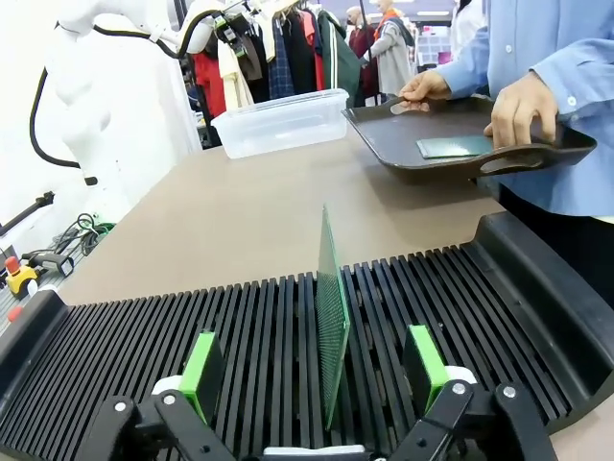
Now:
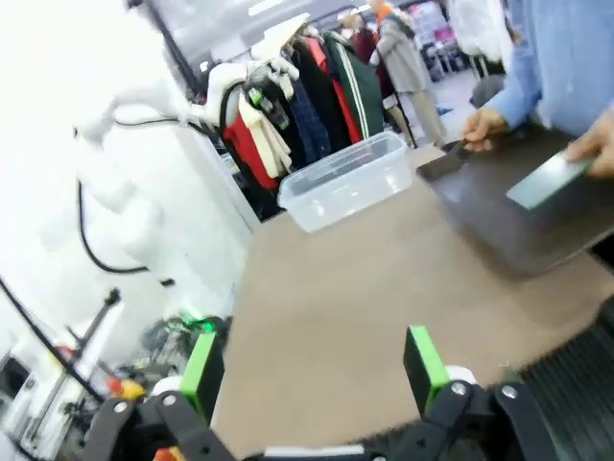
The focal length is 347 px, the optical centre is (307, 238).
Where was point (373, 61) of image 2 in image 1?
[366, 57]
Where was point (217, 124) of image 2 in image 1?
[180, 44]
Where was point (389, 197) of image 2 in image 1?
[320, 143]
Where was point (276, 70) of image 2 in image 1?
[250, 10]
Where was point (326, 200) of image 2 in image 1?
[256, 128]
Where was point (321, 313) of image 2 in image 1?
[206, 210]
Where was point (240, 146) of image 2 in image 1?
[210, 93]
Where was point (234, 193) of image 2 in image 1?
[192, 140]
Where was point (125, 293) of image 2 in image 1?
[57, 195]
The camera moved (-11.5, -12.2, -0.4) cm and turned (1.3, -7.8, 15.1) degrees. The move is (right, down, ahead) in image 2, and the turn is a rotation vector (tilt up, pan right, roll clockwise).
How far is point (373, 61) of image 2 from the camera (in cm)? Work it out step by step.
Match in image 1: (366, 57)
Lens distortion: too large to triangulate
Depth ≈ 286.3 cm
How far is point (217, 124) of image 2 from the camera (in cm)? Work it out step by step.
Match in image 1: (180, 44)
Lens distortion: too large to triangulate
Depth ≈ 86.4 cm
